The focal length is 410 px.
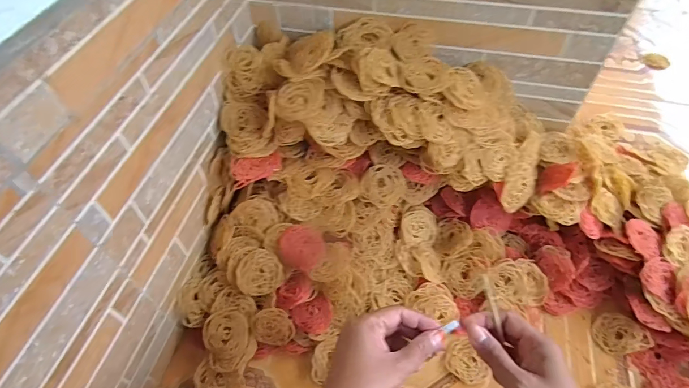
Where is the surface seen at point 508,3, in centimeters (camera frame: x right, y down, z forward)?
(20.8, -24.1, 51.6)

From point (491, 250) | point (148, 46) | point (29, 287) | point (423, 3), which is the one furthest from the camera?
point (491, 250)

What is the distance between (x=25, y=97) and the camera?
0.960ft

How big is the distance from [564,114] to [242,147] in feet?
1.56

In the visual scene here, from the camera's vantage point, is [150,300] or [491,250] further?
[491,250]

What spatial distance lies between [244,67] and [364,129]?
0.606ft

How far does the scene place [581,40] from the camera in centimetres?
53.4

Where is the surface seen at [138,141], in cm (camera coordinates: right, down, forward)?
(-21.1, -5.4, 41.9)

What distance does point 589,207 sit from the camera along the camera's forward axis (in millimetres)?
591

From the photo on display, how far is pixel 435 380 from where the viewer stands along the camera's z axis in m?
0.54

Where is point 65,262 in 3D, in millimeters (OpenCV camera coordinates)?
(-241, 59, 353)

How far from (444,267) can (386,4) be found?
0.39 m

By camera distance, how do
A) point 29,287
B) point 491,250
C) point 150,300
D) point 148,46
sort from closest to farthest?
point 29,287, point 148,46, point 150,300, point 491,250

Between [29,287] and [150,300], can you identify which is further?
[150,300]

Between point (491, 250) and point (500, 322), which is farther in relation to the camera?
point (491, 250)

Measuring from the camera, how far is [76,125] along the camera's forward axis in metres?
0.34

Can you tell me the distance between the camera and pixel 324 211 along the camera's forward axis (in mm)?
587

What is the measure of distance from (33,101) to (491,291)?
565 millimetres

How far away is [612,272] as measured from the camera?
60.2 cm

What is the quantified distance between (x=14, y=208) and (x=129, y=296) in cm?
17.9

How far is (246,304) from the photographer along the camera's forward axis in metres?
0.56

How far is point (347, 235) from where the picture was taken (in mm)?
594

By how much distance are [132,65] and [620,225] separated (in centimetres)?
66.6
